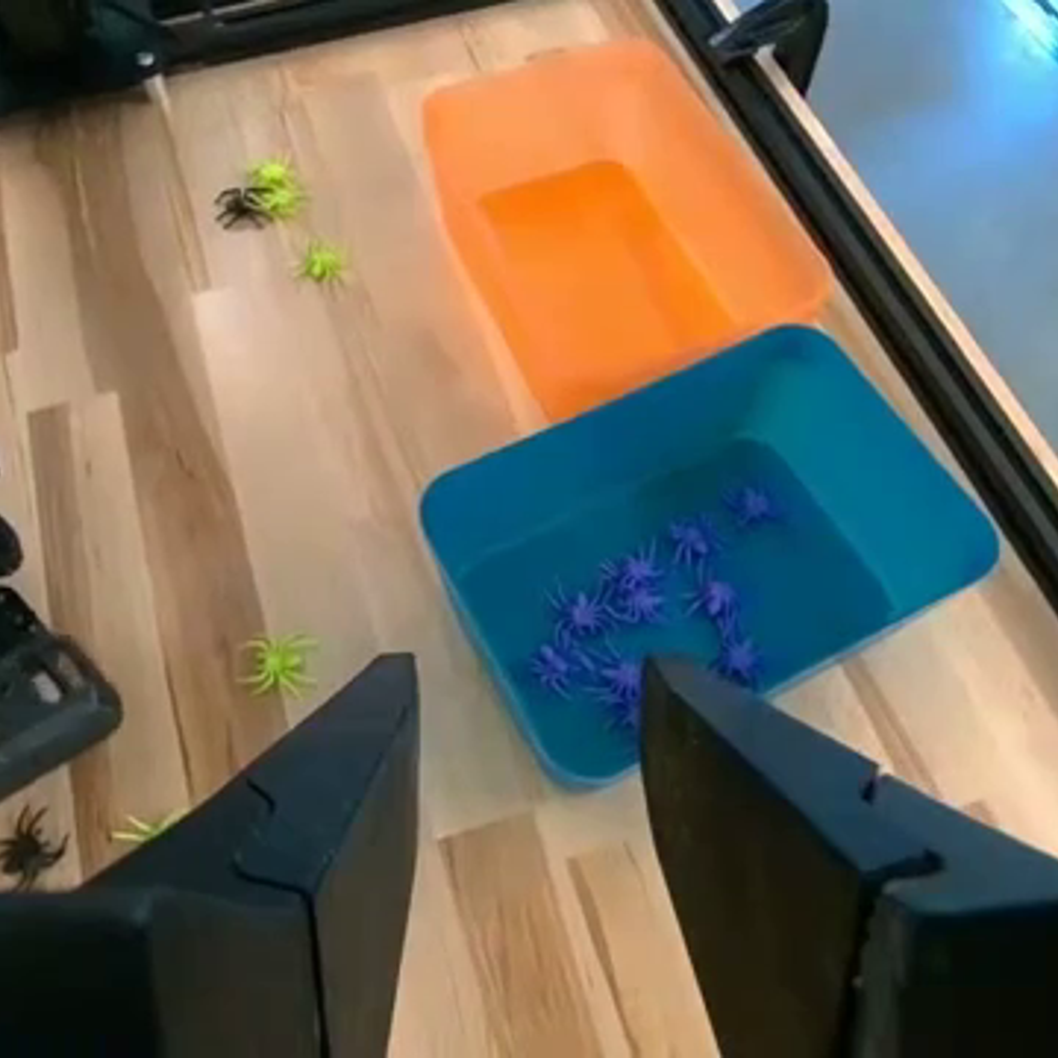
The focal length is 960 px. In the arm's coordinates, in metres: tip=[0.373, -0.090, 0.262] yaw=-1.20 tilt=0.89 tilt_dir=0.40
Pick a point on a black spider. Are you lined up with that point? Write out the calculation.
Black spider: pixel (27, 856)
Where the gripper would land, going straight down: (511, 955)
Gap right in the image ≈ -0.182 m
Gap up in the image ≈ 0.033 m
Image right, in the arm's axes = (cos(yaw), sin(yaw)) = (cos(-1.20), sin(-1.20)) = (0.362, -0.932)
Image up, in the arm's axes = (-sin(yaw), cos(yaw)) = (0.932, 0.362)
Move = gap right * image right + gap up * image up = -0.182 * (0.362, -0.932) + 0.033 * (0.932, 0.362) = (-0.035, 0.182) m
Goal = tip + move = (0.373, -0.090) + (-0.035, 0.182) = (0.338, 0.092) m
Length of the move = sqrt((-0.035)^2 + 0.182^2) = 0.185 m
Lined up (within 0.02 m)? 0.185 >= 0.02, so no
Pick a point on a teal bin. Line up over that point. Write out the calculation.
Teal bin: pixel (771, 421)
Where the gripper would land, going straight down: (511, 955)
Gap right in the image ≈ 0.121 m
Gap up in the image ≈ 0.215 m
Image right, in the arm's axes = (cos(yaw), sin(yaw)) = (cos(-1.20), sin(-1.20)) = (0.362, -0.932)
Image up, in the arm's axes = (-sin(yaw), cos(yaw)) = (0.932, 0.362)
Move = gap right * image right + gap up * image up = 0.121 * (0.362, -0.932) + 0.215 * (0.932, 0.362) = (0.244, -0.035) m
Goal = tip + move = (0.373, -0.090) + (0.244, -0.035) = (0.617, -0.125) m
Length of the move = sqrt(0.244^2 + (-0.035)^2) = 0.246 m
Lined up already (within 0.02 m)? 0.246 >= 0.02, so no
